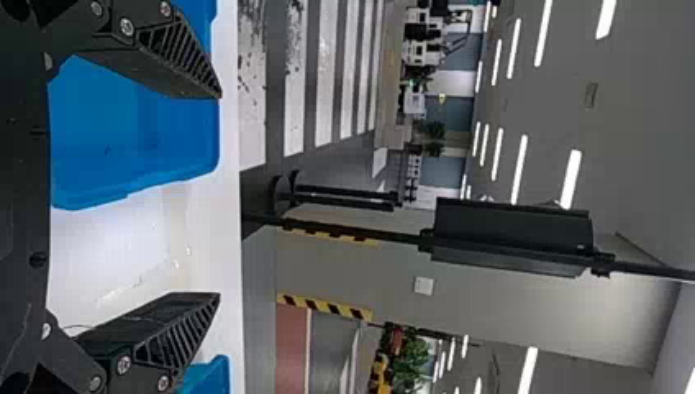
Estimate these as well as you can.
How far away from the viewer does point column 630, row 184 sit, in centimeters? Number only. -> 282.2
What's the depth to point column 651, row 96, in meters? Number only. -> 2.693
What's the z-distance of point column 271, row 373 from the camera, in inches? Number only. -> 120.3
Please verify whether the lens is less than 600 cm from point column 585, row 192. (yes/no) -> Yes
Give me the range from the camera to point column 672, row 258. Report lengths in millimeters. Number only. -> 2251
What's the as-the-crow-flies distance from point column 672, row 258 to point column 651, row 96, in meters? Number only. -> 1.272
